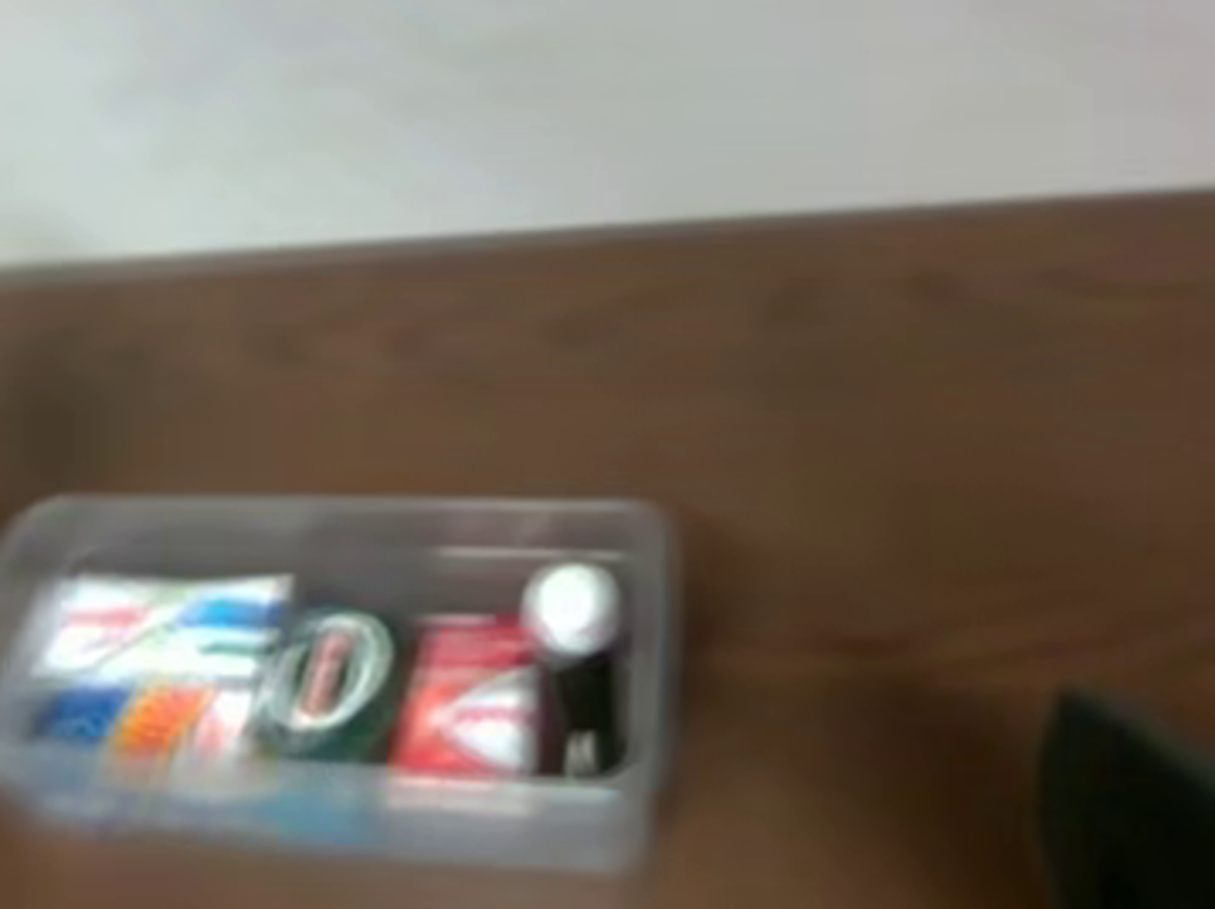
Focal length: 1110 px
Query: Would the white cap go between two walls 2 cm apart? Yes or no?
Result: No.
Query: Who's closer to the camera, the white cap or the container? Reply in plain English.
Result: The white cap is closer to the camera.
